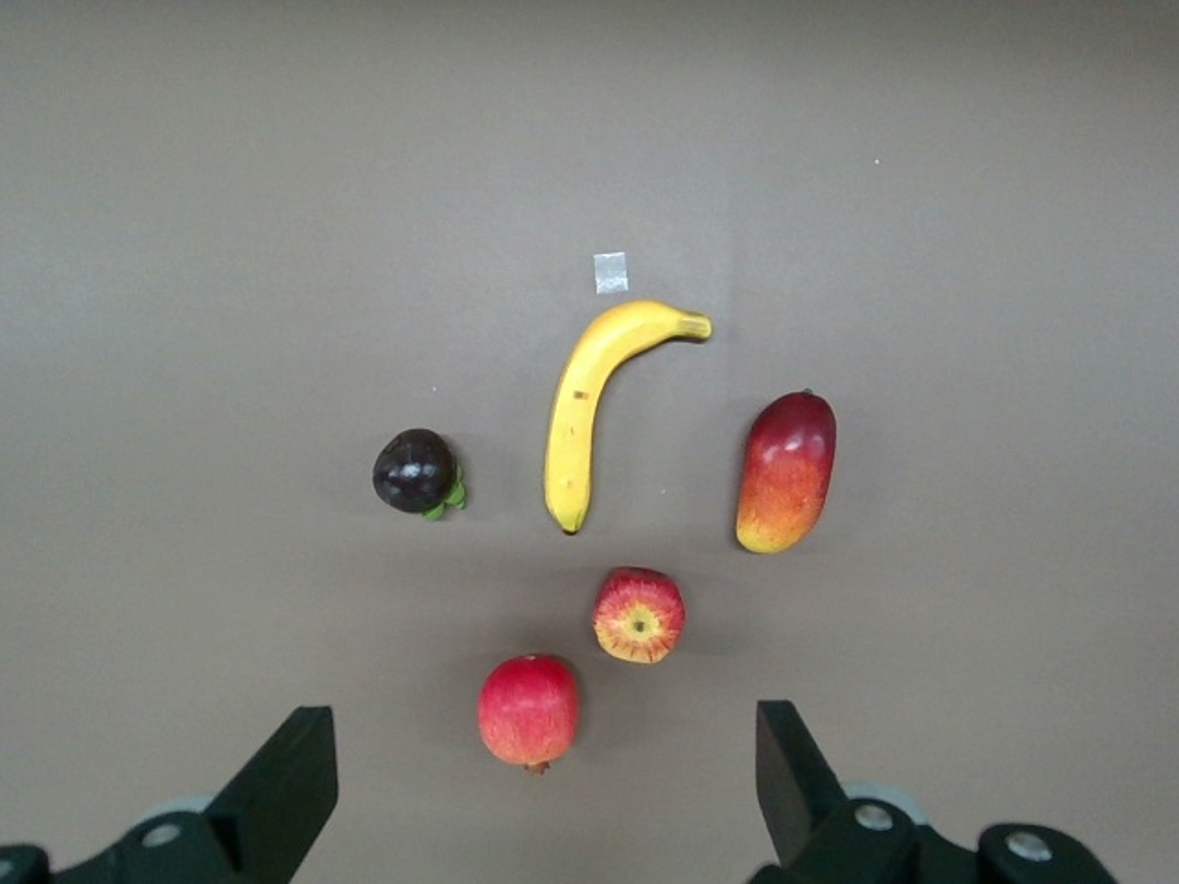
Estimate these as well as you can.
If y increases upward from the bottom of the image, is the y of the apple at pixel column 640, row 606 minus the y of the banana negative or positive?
Negative.
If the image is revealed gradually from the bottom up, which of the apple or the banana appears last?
The banana.
